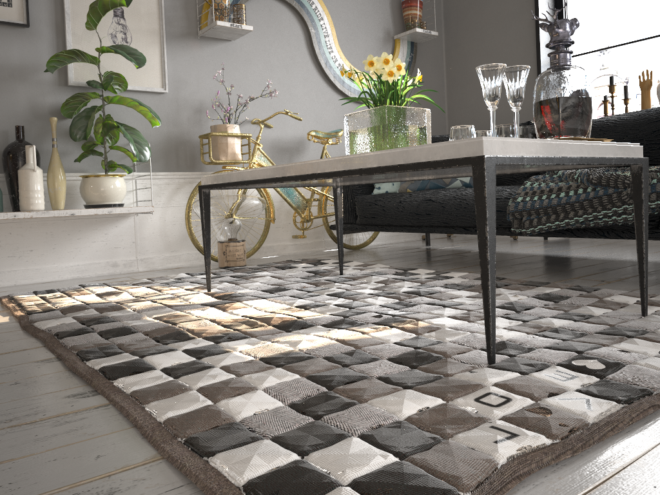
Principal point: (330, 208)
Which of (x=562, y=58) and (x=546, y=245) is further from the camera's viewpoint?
(x=546, y=245)

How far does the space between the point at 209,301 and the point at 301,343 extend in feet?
2.75

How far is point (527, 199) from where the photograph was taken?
2517mm

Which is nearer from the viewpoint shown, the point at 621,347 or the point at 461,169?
the point at 621,347

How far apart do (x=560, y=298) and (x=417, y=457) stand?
1.33m

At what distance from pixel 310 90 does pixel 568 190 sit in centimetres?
231

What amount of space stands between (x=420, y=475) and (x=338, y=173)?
97 centimetres

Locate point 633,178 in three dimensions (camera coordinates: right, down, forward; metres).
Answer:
(0.87, -0.09, 1.63)

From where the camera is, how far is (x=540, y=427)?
2.85 feet

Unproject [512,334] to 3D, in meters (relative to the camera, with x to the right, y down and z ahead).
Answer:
(0.46, 0.32, 1.45)

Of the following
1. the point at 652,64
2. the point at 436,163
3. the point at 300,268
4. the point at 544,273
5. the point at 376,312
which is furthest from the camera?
the point at 652,64

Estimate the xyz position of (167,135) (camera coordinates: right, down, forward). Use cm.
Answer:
(-102, -46, 358)

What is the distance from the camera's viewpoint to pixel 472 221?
279 centimetres

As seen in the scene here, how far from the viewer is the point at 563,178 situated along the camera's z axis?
2.57m

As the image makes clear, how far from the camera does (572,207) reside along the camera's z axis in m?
2.33

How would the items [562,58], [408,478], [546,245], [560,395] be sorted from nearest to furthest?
1. [408,478]
2. [560,395]
3. [562,58]
4. [546,245]

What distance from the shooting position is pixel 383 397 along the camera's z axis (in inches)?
40.6

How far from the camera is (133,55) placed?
10.3ft

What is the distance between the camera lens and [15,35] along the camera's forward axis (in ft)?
10.1

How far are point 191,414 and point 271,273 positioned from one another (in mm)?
1918

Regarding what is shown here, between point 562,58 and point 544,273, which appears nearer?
point 562,58

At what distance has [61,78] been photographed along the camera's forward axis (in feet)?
10.6

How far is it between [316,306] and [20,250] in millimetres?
1976
